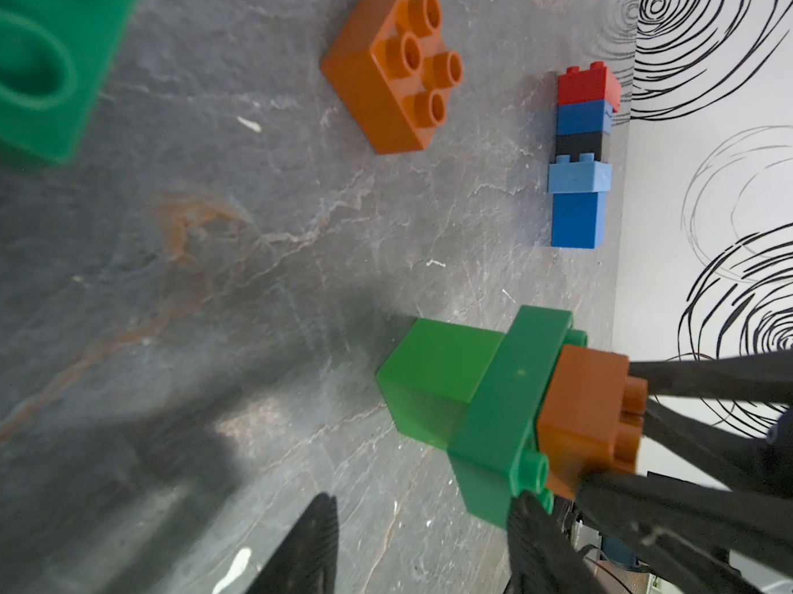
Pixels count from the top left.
Prompt: How wide is the top orange-brown brick at pixel (393, 72), for grasping purposes? No need to be exact. Reply in plain English.
Response: A gripper closing on the top orange-brown brick at pixel (393, 72) needs an opening of about 4 centimeters.

Prompt: Depth of the top orange-brown brick at pixel (393, 72) from the viewer? No need to be exact. Reply in plain English.
Response: Looking through the camera, the top orange-brown brick at pixel (393, 72) is about 10 centimeters away.

Prompt: What distance separates the green square brick at pixel (431, 375) from the camera? No need to be exact. Reply in plain English.
Response: From where the picture was taken, the green square brick at pixel (431, 375) is about 13 centimeters away.

Prompt: What is the distance between the green square brick at pixel (431, 375) and the top orange-brown brick at pixel (393, 72), measured point to point? No need to be exact. Reply in plain English.
Response: The green square brick at pixel (431, 375) and the top orange-brown brick at pixel (393, 72) sit about 9 centimeters from each other.

